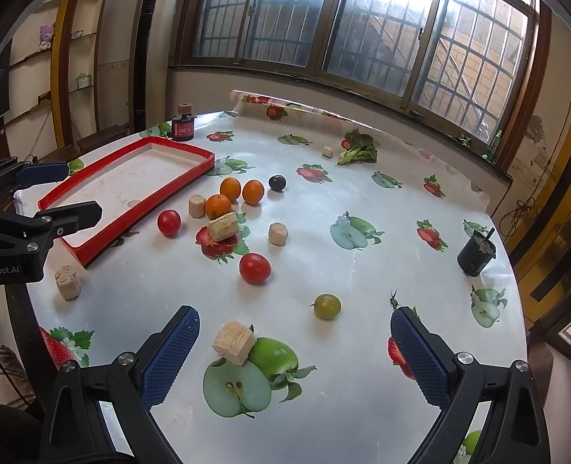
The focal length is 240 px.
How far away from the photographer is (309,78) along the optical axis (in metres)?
1.266

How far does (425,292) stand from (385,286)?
0.068 m

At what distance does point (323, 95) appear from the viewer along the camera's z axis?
1257 millimetres

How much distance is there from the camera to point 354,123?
588 millimetres

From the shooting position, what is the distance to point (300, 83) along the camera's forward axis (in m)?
1.279

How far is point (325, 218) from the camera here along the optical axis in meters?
0.365

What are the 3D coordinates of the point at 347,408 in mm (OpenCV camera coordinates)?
(53, 155, 162)

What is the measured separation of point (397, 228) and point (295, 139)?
1.250ft

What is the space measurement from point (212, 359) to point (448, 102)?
5.431 feet

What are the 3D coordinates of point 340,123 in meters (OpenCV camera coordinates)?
(0.154, -0.310, 0.614)

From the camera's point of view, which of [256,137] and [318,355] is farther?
[256,137]

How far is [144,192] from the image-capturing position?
0.334m

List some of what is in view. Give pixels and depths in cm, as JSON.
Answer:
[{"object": "cork block", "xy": [233, 342], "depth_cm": 17.4}, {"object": "green grape", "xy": [327, 305], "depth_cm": 22.4}, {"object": "red-rimmed tray", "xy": [94, 252], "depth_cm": 21.7}, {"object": "dark plum", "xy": [277, 182], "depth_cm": 38.4}, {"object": "black cup", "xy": [475, 252], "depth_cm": 30.8}]

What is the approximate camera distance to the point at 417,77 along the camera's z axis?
988 mm

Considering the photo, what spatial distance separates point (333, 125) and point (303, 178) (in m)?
0.292

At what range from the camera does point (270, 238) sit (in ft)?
0.984

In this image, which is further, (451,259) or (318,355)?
(451,259)

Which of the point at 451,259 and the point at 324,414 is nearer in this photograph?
the point at 324,414
